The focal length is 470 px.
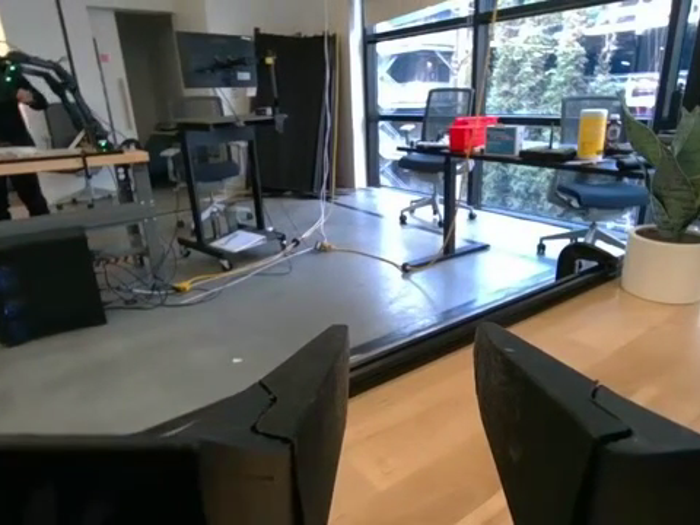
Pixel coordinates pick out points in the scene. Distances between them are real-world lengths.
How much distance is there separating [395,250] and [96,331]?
1.805 meters

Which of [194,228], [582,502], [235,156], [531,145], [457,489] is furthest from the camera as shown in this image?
[235,156]

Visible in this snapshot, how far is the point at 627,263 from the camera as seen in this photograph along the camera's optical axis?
59.5 centimetres

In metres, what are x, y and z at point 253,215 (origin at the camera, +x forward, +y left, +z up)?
(3.917, 0.790, 0.389)

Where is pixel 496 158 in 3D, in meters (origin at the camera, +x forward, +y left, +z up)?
(2.226, -0.701, 0.498)

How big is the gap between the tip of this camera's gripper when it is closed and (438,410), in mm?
308

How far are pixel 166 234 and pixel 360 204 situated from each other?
5.478ft

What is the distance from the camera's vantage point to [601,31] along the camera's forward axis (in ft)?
9.856

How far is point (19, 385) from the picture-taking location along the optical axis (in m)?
1.926

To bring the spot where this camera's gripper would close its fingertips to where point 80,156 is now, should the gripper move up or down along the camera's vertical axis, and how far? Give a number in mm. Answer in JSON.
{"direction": "up", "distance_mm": 557}

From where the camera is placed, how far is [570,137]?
246.3 cm

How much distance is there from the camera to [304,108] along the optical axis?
435.4 centimetres

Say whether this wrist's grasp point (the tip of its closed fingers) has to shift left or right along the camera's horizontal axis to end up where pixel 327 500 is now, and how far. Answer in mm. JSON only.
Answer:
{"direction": "left", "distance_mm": 19}

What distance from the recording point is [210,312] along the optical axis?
2481 mm

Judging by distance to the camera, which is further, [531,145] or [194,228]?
[194,228]

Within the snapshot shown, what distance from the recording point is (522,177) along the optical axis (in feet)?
11.017

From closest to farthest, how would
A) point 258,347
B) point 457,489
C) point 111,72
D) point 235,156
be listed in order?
1. point 457,489
2. point 258,347
3. point 235,156
4. point 111,72

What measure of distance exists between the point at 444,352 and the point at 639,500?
43.5cm

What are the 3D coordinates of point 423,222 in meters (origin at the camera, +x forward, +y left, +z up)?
(3.672, -0.577, 0.313)

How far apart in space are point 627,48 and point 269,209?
10.007 feet

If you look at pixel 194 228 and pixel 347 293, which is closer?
pixel 347 293

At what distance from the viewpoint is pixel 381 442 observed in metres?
0.360

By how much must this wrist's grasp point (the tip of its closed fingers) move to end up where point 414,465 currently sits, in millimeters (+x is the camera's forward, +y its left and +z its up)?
(226, -31, -126)

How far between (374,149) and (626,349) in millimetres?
4384

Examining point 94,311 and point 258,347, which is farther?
point 94,311

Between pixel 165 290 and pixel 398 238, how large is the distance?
1.601 metres

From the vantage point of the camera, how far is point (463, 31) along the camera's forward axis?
3717 mm
